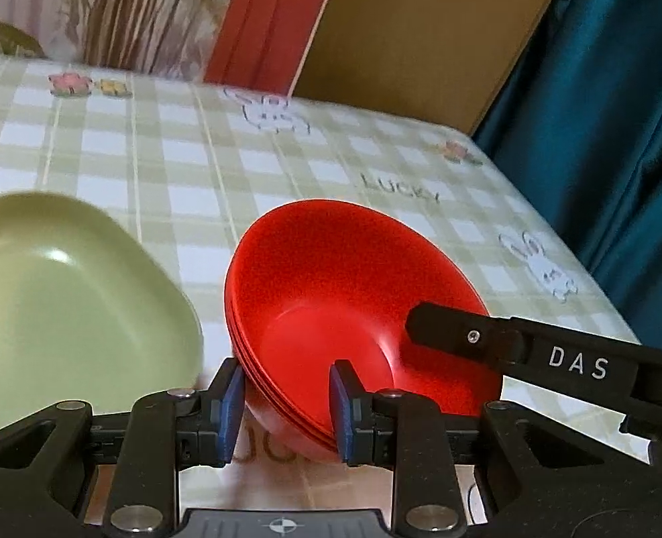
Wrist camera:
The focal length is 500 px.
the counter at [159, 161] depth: 35.9 centimetres.
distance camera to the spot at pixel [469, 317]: 18.4 centimetres.
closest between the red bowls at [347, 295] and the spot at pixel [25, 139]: The red bowls at [347, 295].
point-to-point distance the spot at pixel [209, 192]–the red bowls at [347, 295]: 17.8 centimetres.
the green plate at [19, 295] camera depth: 20.5 centimetres.
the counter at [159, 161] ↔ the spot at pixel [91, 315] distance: 17.6 centimetres.
